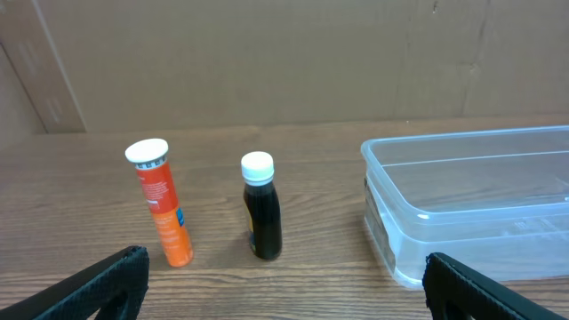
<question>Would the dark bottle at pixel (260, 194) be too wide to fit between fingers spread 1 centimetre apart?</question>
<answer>Yes.</answer>
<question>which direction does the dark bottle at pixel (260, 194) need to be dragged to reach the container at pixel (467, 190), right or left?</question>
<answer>Right.</answer>
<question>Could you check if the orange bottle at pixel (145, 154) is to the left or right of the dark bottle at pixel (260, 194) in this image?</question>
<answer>Left.</answer>
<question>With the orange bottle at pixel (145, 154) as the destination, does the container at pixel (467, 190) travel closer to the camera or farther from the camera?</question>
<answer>Closer.</answer>
